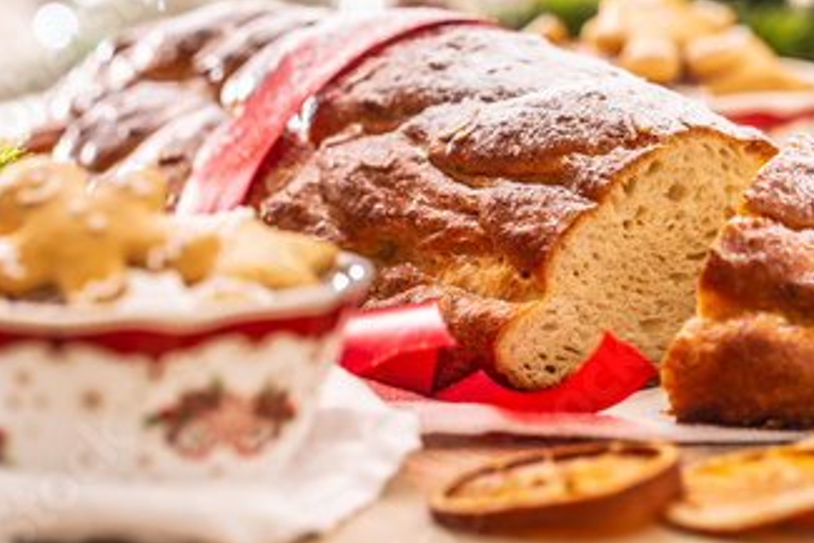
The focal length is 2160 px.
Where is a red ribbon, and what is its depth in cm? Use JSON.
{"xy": [289, 98], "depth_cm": 63.7}
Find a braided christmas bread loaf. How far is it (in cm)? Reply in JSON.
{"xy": [522, 203], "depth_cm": 58.9}
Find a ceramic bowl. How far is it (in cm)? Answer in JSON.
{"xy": [98, 374], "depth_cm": 46.9}
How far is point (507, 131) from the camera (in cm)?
60.0
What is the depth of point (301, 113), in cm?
63.7
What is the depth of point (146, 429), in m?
0.477
